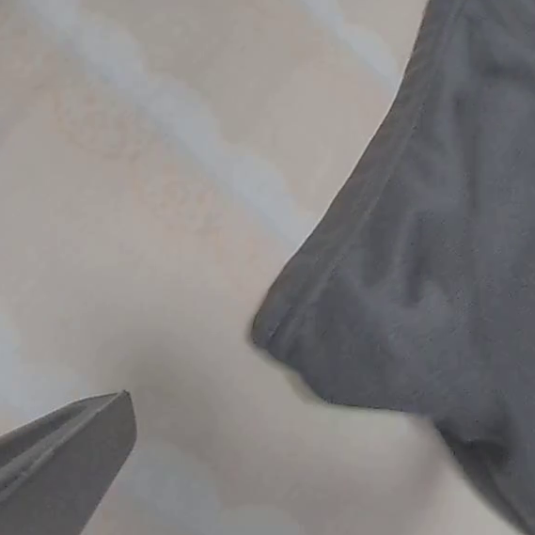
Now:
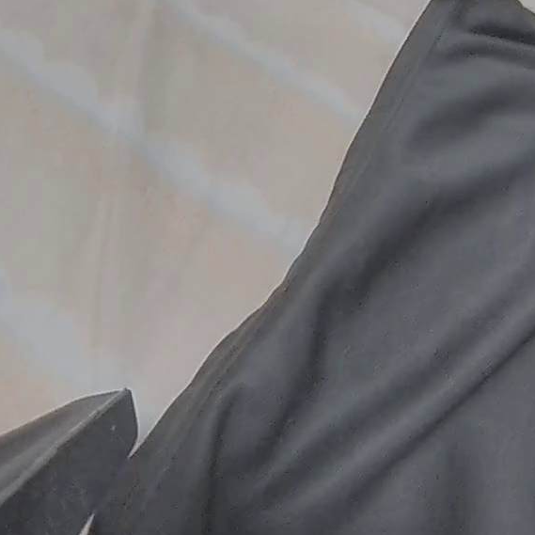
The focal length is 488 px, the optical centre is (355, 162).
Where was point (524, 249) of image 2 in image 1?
[469, 189]
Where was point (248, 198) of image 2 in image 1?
[120, 53]
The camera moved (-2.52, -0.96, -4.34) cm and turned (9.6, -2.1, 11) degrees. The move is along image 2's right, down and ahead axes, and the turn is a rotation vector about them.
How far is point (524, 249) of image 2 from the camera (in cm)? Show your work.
Match in image 1: (469, 189)
Lens distortion: too large to triangulate
Depth by eye ≈ 21.2 cm
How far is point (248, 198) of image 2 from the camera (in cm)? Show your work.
Match in image 1: (120, 53)
Lens distortion: too large to triangulate
Depth by eye ≈ 17.6 cm
